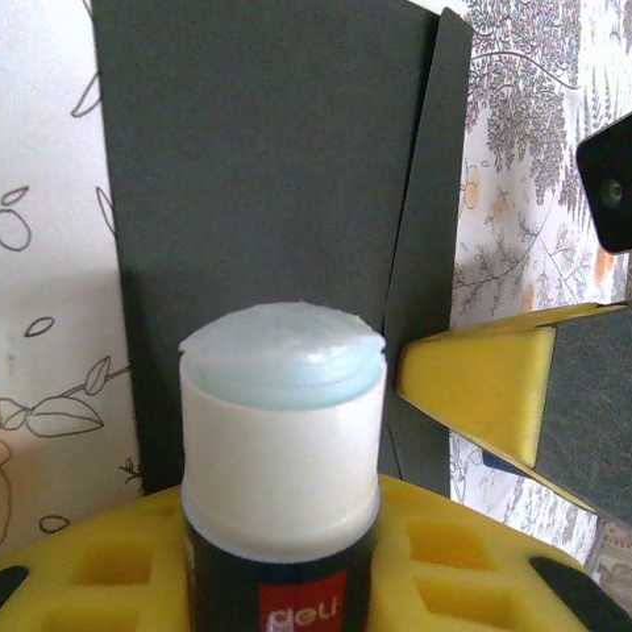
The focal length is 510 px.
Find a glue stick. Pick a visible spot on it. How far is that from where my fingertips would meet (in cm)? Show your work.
Where the fingertips would meet: at (276, 504), depth ≈ 9.4 cm
Glue stick: at (282, 435), depth ≈ 5.0 cm
Forward = object depth - fingertip depth = 5.0 - 9.4 = -4.4 cm
Right of the fingertips ≈ 0.0 cm
Down from the fingertips ≈ -2.3 cm
Total distance = √(forward² + right² + down²) = √((-4.4)² + 0.0² + (-2.3)²) = 5.0 cm
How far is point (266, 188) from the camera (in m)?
0.101
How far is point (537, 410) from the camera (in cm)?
12.5
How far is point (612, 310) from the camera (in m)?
0.128
